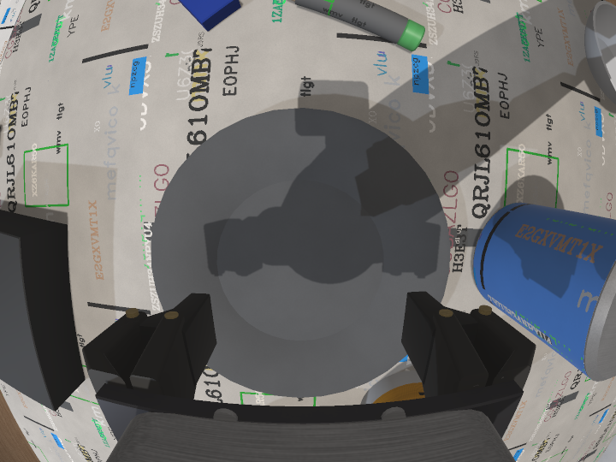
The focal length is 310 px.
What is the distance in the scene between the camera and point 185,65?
6.27 inches

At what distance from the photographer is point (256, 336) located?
0.183m

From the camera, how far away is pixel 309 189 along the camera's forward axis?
170mm

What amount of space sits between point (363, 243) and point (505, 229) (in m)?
0.086

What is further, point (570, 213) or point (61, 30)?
point (61, 30)

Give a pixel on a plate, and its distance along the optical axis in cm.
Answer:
(301, 248), 17.6 cm

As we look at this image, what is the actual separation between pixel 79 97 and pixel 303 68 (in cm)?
15.6

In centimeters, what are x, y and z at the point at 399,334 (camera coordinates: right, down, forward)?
(5.6, 6.4, 17.7)

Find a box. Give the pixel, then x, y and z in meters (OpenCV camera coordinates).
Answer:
(37, 310), at (-0.178, 0.053, 0.144)

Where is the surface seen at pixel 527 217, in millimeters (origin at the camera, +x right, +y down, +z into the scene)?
(123, -7, 143)

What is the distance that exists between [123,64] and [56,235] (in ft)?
0.404

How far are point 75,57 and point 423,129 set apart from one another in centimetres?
24.5

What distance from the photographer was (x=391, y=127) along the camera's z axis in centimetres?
16.9

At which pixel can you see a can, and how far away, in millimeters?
(554,280), 105 millimeters

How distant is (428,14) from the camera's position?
15.5 centimetres

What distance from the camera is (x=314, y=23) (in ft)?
0.514

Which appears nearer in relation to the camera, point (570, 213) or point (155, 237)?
point (570, 213)

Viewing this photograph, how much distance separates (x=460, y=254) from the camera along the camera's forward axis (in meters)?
0.183

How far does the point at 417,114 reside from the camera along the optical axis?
0.549ft
